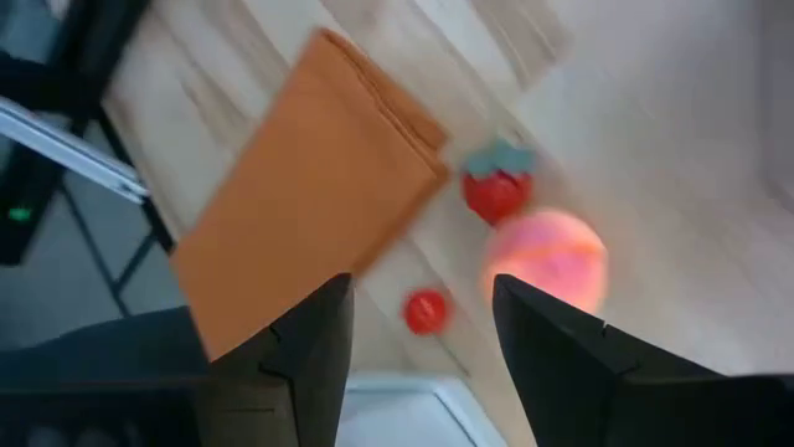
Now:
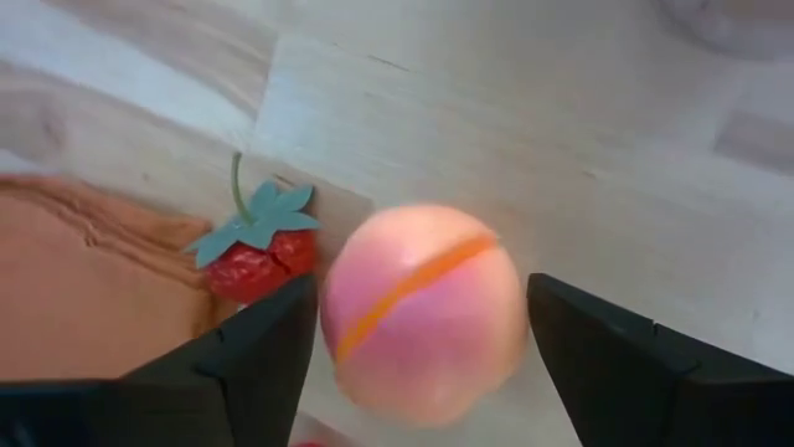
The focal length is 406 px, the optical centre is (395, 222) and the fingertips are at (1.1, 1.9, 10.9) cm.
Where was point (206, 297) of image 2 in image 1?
[433, 179]
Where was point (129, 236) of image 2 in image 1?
[400, 115]
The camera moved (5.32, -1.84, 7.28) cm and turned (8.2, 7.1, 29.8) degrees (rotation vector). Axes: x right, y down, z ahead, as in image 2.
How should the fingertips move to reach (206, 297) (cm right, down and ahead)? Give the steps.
In image 1: (433, 179)
Lens distortion: small
Without the rotation = (433, 179) rotated by (-8.2, -7.1, -29.8) degrees = (373, 234)
Disparity in x = 373 - 206 = 167 px
Pixels from centre = 373 - 395 = -22 px
Depth = (focal length × move right - pixels from centre × move ahead) / disparity = (406 × 5.32 - (-22) × 7.28) / 167 = (2159.92 - (-160.16)) / 167 = 2320.08 / 167 = 13.9 cm
Right of the camera = (x - centre x) × depth / focal length = (206 - 395) × 13.9 / 406 = -6.5 cm
Down from the camera = (y - centre y) × depth / focal length = (297 - 222) × 13.9 / 406 = 2.6 cm
Offset = (right, down, depth) - fingertips = (-6.5, 2.6, 13.9) - (1.1, 1.9, 10.9) = (-7.6, 0.7, 3.0) cm
Between the fingers? no
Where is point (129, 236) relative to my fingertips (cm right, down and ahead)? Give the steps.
In image 1: (400, 115)
Lens distortion: small
Without the rotation = (400, 115) rotated by (-8.2, -7.1, -29.8) degrees = (313, 196)
Disparity in x = 313 - 129 = 184 px
Pixels from centre = 313 - 395 = -82 px
Depth = (focal length × move right - pixels from centre × move ahead) / disparity = (406 × 5.32 - (-82) × 7.28) / 184 = (2159.92 - (-596.96)) / 184 = 2756.88 / 184 = 15.0 cm
Right of the camera ≈ -10.0 cm
Down from the camera ≈ 0.5 cm
Offset = (right, down, depth) - fingertips = (-10.0, 0.5, 15.0) - (1.1, 1.9, 10.9) = (-11.1, -1.4, 4.1) cm
Between the fingers? no
